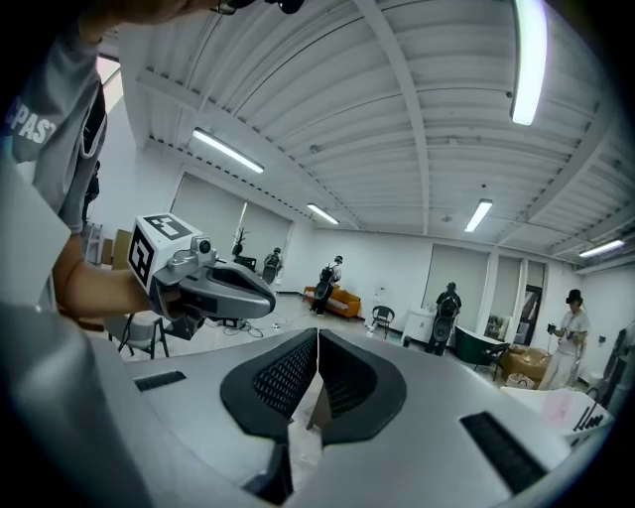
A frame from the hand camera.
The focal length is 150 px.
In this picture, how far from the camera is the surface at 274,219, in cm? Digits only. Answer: 426.0
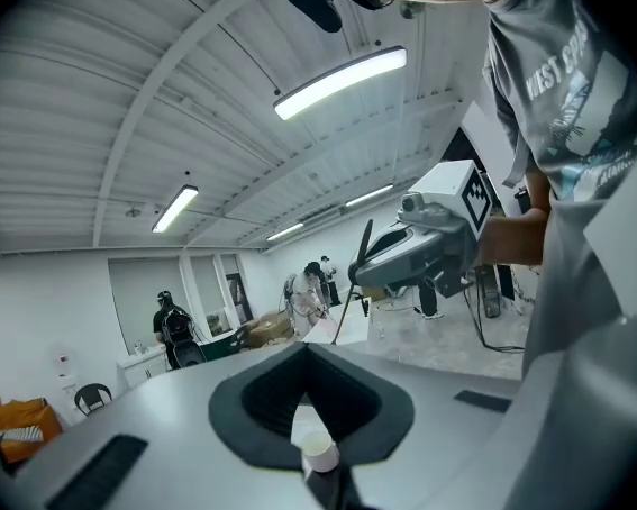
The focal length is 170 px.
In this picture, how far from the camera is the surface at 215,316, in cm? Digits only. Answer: 348.7
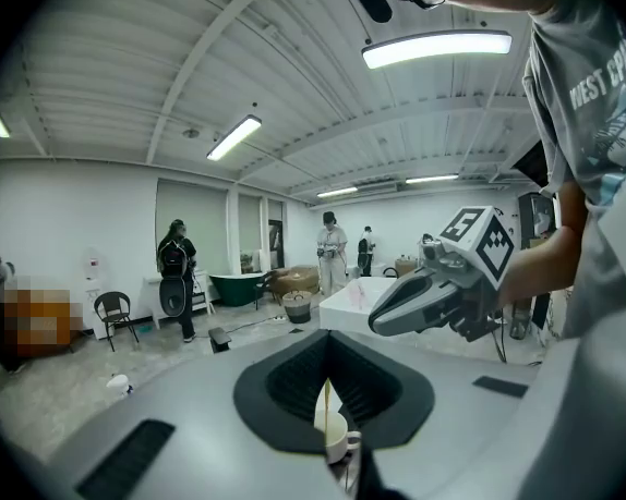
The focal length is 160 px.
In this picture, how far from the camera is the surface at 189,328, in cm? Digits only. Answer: 179.4
